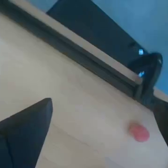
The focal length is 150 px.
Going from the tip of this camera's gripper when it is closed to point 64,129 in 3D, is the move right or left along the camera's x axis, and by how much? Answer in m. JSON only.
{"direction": "left", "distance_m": 0.043}

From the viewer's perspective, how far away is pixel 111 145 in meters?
0.225

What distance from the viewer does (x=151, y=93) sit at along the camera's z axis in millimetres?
206

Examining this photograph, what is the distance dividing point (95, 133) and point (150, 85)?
103 mm

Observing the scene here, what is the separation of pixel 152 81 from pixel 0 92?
20.9 cm

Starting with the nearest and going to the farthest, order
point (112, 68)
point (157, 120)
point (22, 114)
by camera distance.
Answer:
point (22, 114), point (157, 120), point (112, 68)

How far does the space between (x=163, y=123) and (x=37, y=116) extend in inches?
2.97

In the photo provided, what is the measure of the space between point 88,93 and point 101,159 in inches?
3.93

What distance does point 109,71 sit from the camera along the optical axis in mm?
217

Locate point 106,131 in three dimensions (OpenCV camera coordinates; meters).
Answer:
(0.035, 0.071, 0.225)

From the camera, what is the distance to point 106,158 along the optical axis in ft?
0.737

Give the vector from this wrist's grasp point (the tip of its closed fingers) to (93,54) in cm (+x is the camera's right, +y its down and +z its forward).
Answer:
(-0.1, -6.0, 10.4)

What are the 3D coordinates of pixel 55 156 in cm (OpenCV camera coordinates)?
(-4.1, 10.5, 22.0)

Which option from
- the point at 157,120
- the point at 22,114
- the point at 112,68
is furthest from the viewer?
the point at 112,68

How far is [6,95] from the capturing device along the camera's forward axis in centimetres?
21.7

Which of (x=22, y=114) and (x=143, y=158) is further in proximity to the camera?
(x=143, y=158)

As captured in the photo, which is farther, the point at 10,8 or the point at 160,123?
the point at 10,8

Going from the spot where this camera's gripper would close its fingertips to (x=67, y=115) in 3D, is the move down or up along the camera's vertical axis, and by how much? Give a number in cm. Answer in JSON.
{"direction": "down", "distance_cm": 2.8}

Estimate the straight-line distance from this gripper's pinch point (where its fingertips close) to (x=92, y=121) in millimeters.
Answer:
122

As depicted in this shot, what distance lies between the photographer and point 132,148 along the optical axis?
227mm

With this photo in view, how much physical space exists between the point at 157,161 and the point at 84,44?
0.689ft

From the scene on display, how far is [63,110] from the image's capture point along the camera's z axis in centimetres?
22.2

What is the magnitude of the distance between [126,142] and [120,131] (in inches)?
0.80

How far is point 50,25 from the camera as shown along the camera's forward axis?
210mm

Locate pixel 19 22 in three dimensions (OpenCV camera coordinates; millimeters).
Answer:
(-91, -87, 218)

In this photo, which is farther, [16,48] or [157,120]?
[16,48]

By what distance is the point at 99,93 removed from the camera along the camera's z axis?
225mm
